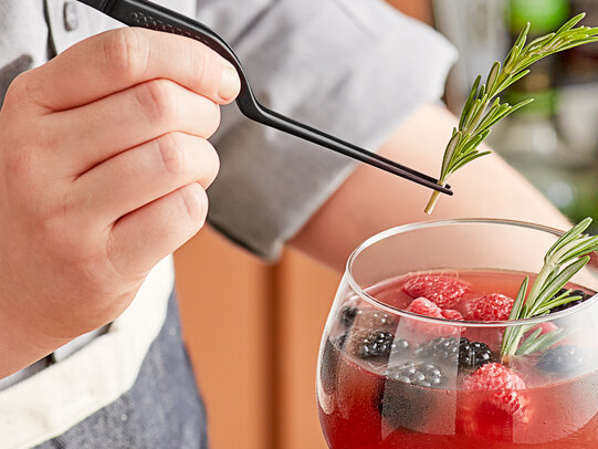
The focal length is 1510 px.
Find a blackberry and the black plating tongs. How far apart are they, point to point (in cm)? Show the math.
Blackberry: pixel (457, 352), depth ≈ 50.1 cm
Black plating tongs: pixel (201, 33), depth ≈ 50.0 cm
Difference in the image plane ≈ 13.5 cm
Depth difference = 50.1 − 50.0 = 0.1 cm
Total distance = √(difference in the image plane² + depth difference²) = √(13.5² + 0.1²) = 13.5 cm
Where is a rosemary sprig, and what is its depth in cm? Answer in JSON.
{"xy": [495, 84], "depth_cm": 52.7}
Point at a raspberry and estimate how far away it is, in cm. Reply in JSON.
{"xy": [437, 289], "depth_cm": 54.9}
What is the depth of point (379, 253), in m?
0.56
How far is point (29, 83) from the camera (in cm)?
50.8
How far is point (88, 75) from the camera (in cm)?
49.0
